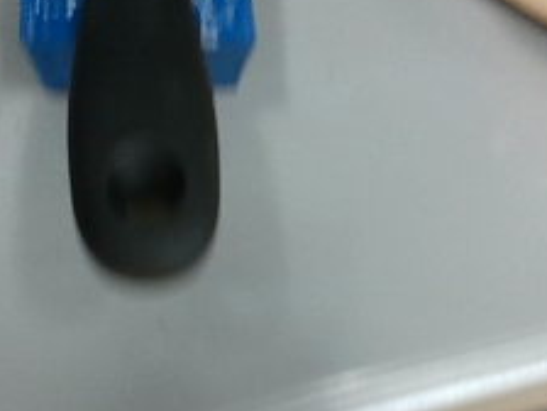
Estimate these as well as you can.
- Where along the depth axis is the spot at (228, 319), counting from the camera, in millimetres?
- 177 millimetres.
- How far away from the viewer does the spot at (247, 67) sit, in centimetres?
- 20.6 centimetres.
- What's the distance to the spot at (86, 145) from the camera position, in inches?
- 4.8 inches.
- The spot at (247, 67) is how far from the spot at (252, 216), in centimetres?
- 4.5 centimetres.
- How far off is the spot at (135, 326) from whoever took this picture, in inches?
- 6.8 inches.
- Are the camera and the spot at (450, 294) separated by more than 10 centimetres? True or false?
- True.
